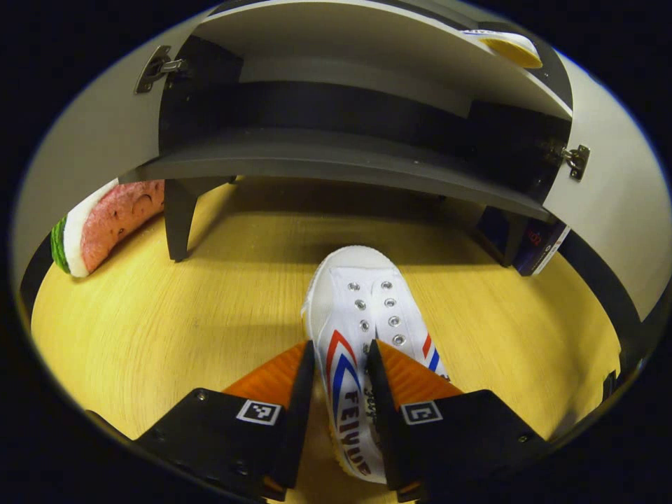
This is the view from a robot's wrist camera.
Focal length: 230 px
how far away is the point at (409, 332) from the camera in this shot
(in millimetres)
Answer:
147
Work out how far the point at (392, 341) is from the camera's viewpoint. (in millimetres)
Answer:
144
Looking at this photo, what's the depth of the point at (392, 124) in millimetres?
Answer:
369
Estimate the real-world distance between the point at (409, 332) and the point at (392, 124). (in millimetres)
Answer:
422
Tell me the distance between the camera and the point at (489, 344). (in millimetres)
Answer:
178
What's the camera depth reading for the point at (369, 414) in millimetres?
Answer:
100
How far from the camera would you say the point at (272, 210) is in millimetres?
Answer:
311
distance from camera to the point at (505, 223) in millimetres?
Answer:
315
